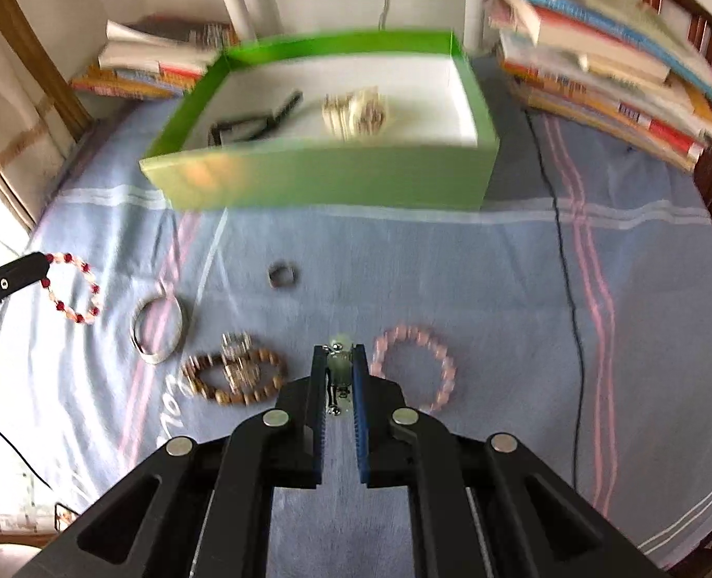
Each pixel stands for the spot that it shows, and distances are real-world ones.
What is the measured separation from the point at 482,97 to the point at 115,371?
36.9 centimetres

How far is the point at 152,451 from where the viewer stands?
185mm

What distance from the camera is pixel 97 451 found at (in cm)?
18.3

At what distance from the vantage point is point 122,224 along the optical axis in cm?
27.6

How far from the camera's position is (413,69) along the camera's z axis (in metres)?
0.300

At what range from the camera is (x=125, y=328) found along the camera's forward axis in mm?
229

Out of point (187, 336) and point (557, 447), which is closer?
point (557, 447)

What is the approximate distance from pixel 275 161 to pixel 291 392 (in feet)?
0.551

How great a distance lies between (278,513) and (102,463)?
166 millimetres

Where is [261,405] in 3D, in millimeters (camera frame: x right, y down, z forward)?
(-62, 78, 198)

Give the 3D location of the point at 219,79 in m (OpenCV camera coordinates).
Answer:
(-0.158, -0.244, 0.292)

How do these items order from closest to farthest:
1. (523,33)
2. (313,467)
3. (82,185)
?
1. (313,467)
2. (523,33)
3. (82,185)

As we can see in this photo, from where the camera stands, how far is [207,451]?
6.7 cm

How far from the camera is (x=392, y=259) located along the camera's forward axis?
231 millimetres

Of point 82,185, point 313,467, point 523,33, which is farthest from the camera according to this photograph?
point 82,185

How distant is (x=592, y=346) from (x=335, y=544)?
219mm

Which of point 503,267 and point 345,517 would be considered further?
point 503,267

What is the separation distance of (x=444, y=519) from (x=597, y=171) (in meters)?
0.333

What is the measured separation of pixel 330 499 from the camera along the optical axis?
0.169 m

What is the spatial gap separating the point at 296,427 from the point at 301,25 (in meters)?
0.580

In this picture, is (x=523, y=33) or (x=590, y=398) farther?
(x=523, y=33)

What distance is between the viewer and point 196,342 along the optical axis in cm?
22.0

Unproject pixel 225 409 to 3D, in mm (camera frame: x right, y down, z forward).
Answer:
(-89, 84, 198)
